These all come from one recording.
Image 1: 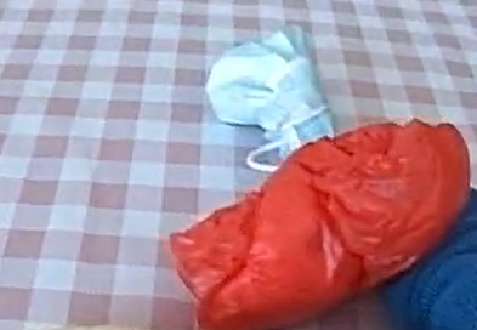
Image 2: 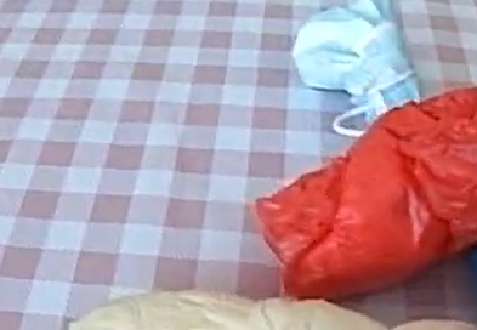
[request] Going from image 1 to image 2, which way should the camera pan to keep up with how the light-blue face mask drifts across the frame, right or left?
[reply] right
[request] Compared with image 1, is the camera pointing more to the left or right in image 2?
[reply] left
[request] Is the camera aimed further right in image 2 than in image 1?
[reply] no
